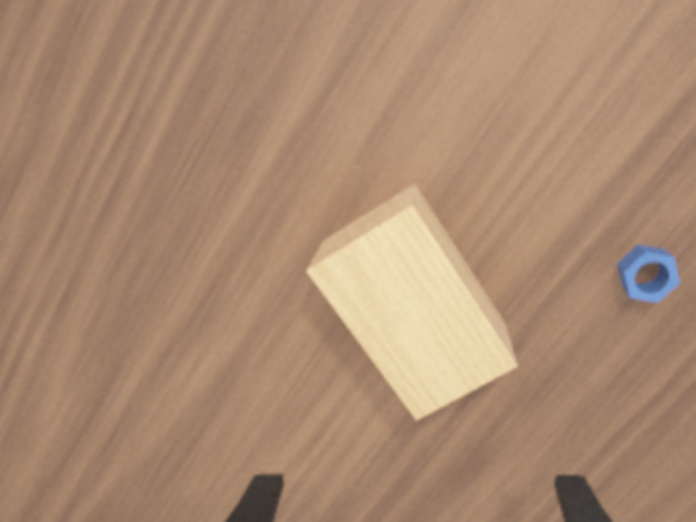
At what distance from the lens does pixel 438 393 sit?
0.143 meters

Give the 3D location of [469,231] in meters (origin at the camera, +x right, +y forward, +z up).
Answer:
(0.033, 0.153, 0.008)

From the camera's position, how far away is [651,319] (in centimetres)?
15.4

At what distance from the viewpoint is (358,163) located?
0.151 metres

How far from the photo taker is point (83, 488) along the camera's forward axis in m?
0.197

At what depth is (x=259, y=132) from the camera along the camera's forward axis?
152 mm

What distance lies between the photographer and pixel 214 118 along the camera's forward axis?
152mm

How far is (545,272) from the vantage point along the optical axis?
153mm

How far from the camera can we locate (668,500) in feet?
0.563
